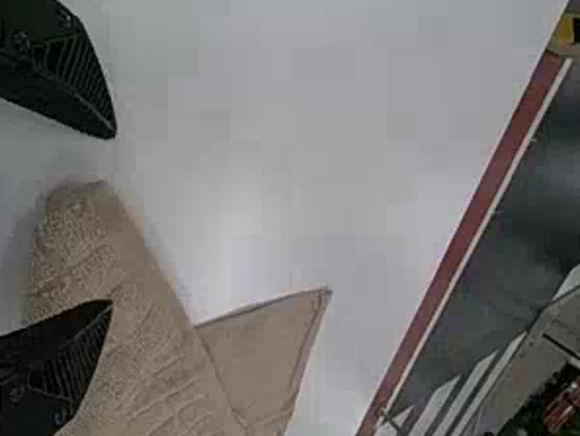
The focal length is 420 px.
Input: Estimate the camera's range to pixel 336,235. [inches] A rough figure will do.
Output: 14 inches
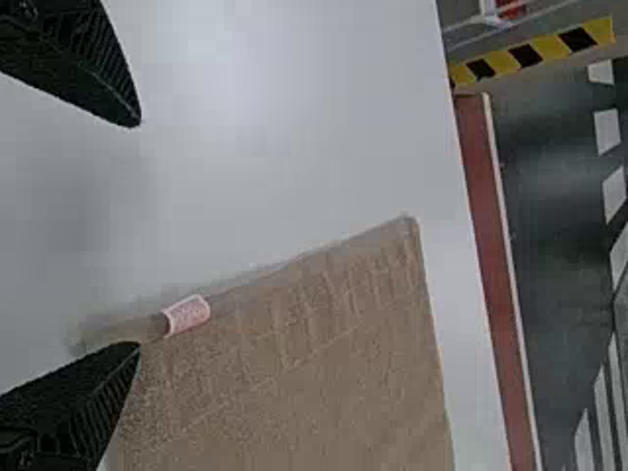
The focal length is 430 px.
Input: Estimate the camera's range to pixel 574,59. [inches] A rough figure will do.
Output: 77 inches
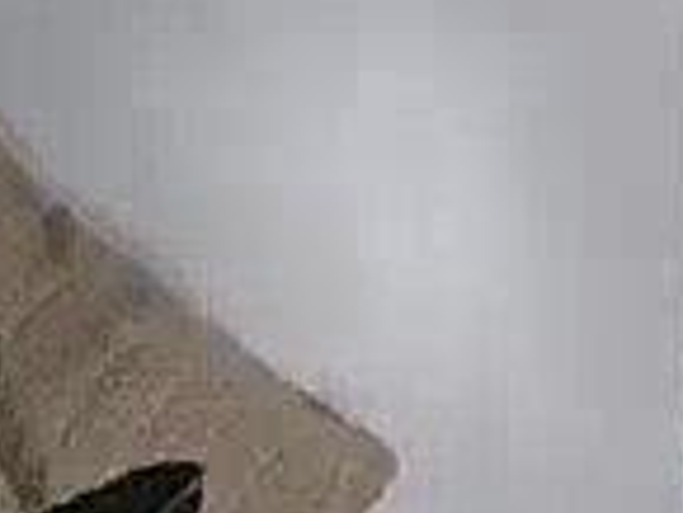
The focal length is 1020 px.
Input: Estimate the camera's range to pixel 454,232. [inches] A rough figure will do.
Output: 17 inches
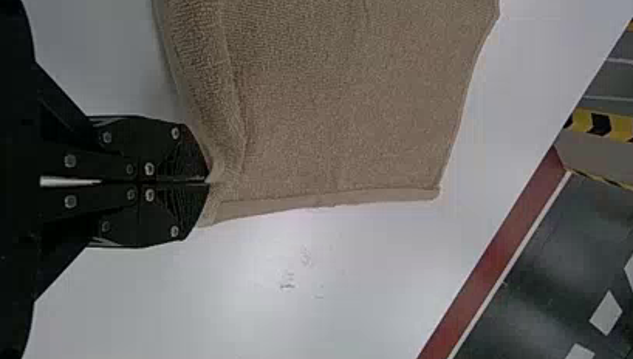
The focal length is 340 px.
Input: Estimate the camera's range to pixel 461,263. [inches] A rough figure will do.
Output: 20 inches
